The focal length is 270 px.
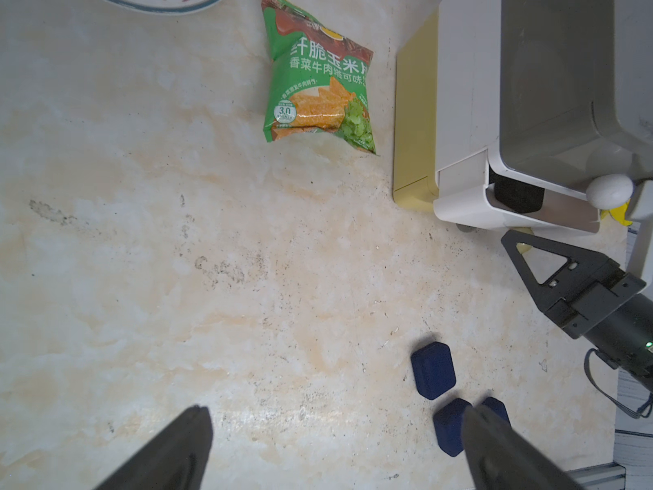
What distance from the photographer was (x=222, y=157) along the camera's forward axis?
10.94 inches

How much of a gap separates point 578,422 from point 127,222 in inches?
31.23

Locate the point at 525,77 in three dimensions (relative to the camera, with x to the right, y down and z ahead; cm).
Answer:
(15.7, -12.3, 22.2)

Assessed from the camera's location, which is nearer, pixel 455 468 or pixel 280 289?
pixel 280 289

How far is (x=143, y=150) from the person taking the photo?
25.1 cm

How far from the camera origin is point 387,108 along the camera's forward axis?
36.7 centimetres

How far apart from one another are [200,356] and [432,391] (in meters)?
0.279

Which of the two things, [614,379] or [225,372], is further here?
[614,379]

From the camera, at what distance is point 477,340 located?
0.410m

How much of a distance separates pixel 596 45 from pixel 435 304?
0.282 m

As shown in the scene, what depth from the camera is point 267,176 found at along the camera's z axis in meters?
0.295

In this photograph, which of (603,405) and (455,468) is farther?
(603,405)

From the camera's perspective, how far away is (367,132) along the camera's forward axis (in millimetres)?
298

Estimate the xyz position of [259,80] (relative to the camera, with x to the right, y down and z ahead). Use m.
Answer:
(-0.071, -0.162, 0.298)

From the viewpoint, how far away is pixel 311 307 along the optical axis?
306 mm

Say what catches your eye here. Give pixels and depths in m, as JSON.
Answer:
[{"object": "grey tier", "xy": [554, 85], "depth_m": 0.202}]

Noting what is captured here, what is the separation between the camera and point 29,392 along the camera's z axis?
0.682 feet

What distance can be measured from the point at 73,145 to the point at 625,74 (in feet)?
1.327
